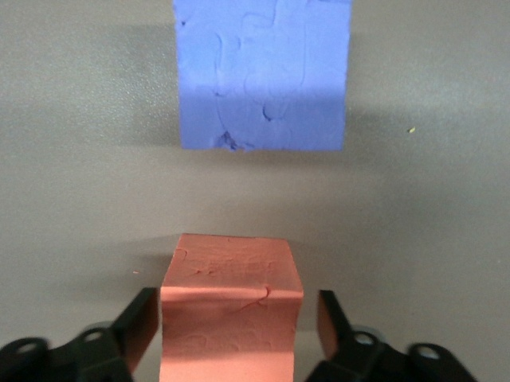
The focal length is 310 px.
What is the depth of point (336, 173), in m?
0.179
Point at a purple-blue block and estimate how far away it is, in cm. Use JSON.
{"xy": [263, 63], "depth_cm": 10.7}
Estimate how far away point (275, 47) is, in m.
0.106
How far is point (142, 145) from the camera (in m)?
0.167
